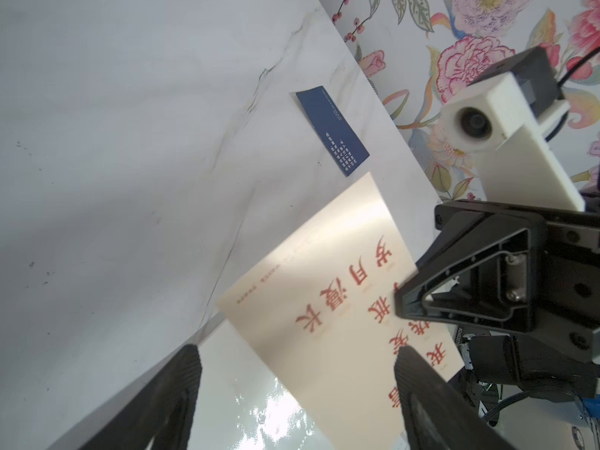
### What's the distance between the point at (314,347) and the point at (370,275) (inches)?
approx. 1.7 inches

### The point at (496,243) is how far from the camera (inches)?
approx. 5.2 inches

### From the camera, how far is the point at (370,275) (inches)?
approx. 5.2 inches

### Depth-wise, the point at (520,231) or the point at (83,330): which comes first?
the point at (520,231)

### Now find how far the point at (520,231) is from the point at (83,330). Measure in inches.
approx. 10.6 inches

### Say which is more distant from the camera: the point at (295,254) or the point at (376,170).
the point at (376,170)

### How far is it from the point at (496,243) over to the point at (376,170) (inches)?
approx. 13.2 inches

